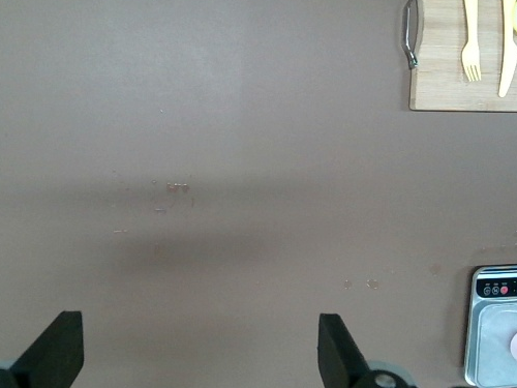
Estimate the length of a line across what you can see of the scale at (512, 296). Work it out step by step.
Physical size ≈ 19.7 cm
Opposite edges: (509, 265), (509, 386)
Size in the image = 386 − 265 = 121 px
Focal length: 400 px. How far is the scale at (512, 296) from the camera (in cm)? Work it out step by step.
Depth = focal length × physical size ÷ size in the image = 400 × 19.7 ÷ 121 = 65.1 cm
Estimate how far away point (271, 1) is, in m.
0.549
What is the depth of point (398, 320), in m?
0.642
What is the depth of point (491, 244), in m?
0.641
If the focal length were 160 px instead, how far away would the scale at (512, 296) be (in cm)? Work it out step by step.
Depth = focal length × physical size ÷ size in the image = 160 × 19.7 ÷ 121 = 26.0 cm
